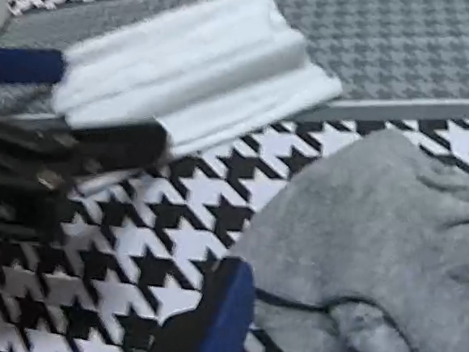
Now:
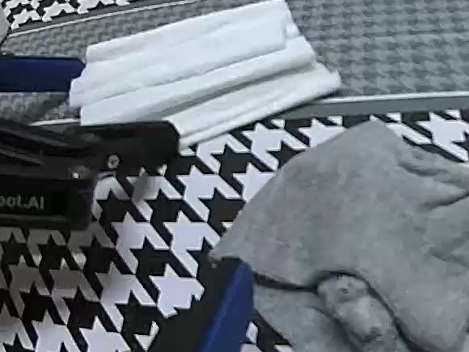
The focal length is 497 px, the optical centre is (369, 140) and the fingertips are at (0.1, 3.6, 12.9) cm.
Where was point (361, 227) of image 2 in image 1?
[377, 249]
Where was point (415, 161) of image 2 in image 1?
[434, 175]
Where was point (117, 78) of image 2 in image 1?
[100, 81]
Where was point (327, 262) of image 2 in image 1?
[341, 285]
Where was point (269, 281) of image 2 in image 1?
[277, 299]
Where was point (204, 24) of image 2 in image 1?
[188, 21]
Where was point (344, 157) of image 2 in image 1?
[359, 169]
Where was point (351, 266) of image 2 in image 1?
[367, 293]
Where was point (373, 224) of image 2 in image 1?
[391, 246]
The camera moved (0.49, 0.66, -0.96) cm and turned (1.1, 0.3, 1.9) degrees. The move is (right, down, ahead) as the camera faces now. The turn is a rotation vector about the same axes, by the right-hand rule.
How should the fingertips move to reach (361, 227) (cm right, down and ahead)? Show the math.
In image 1: (377, 249)
Lens distortion: small
Without the rotation = (377, 249) rotated by (-1.1, -0.3, -1.9) degrees = (378, 259)
Disparity in y = 259 - 227 = 32 px
Pixels from centre = 259 - 140 = 119 px
Depth = (focal length · move down - pixels from centre · move ahead) / disparity = (497 · 0.66 - 119 · (-0.96)) / 32 = (328.02 - (-114.24)) / 32 = 442.26 / 32 = 13.8 cm
Right of the camera = (x - centre x) · depth / focal length = (361 - 369) · 13.8 / 497 = -0.2 cm
Down from the camera = (y - centre y) · depth / focal length = (227 - 140) · 13.8 / 497 = 2.4 cm
Offset = (right, down, depth) - fingertips = (-0.2, 2.4, 13.8) - (0.1, 3.6, 12.9) = (-0.3, -1.2, 0.9) cm
Would closing now pinch that exact spot? maybe
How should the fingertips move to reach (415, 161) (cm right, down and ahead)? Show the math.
In image 1: (434, 175)
Lens distortion: small
Without the rotation = (434, 175) rotated by (-1.1, -0.3, -1.9) degrees = (433, 182)
Disparity in y = 182 - 161 = 21 px
Pixels from centre = 182 - 140 = 42 px
Depth = (focal length · move down - pixels from centre · move ahead) / disparity = (497 · 0.66 - 42 · (-0.96)) / 21 = (328.02 - (-40.32)) / 21 = 368.34 / 21 = 17.5 cm
Right of the camera = (x - centre x) · depth / focal length = (415 - 369) · 17.5 / 497 = 1.6 cm
Down from the camera = (y - centre y) · depth / focal length = (161 - 140) · 17.5 / 497 = 0.7 cm
Offset = (right, down, depth) - fingertips = (1.6, 0.7, 17.5) - (0.1, 3.6, 12.9) = (1.5, -2.9, 4.6) cm
Would closing now pinch that exact spot? no
